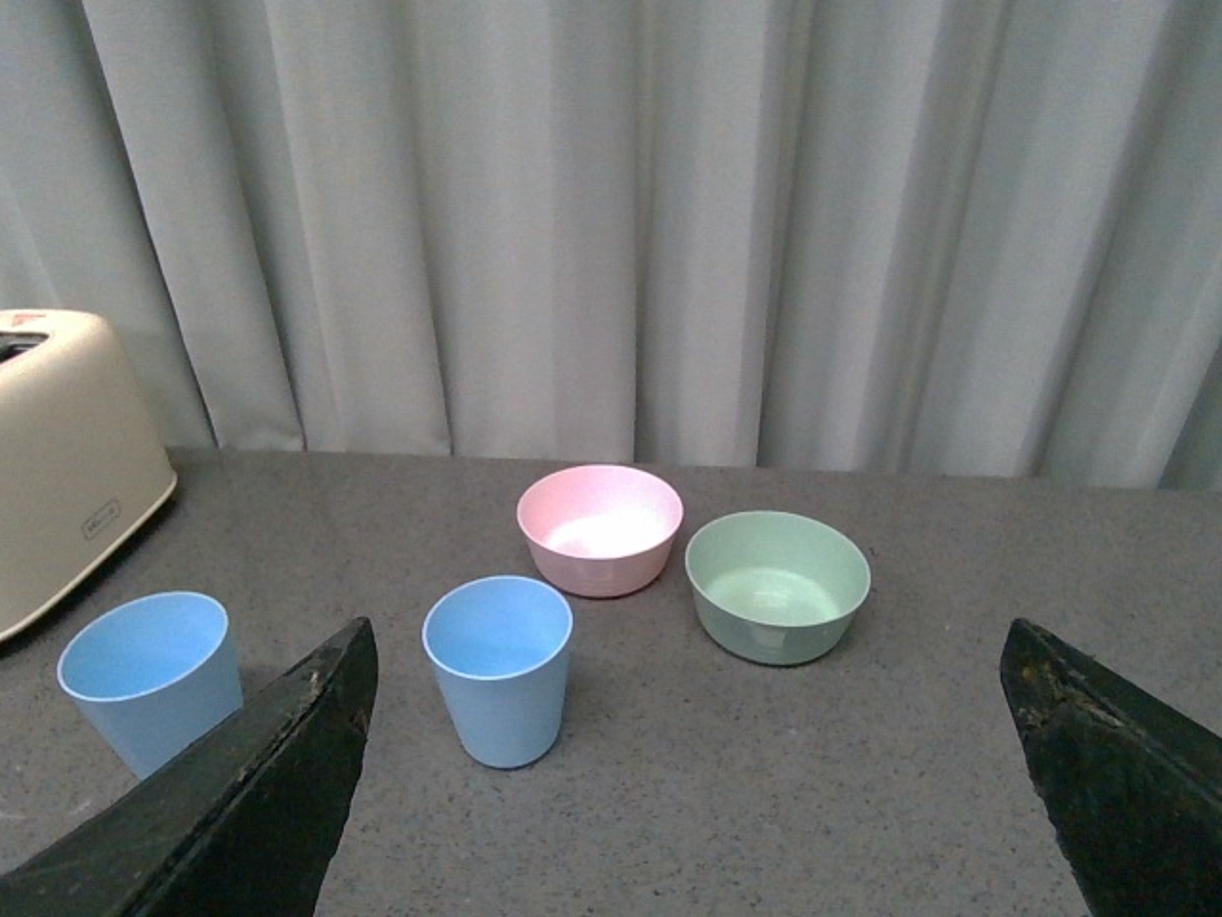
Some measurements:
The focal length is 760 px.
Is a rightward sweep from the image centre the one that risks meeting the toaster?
No

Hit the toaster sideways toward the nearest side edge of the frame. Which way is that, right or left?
Left

